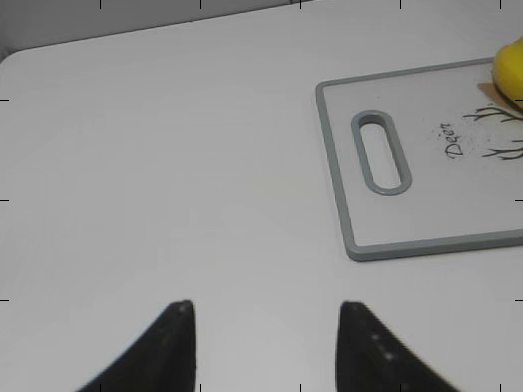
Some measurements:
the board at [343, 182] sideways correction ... right 7.3 centimetres
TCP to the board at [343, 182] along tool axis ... 31.7 centimetres
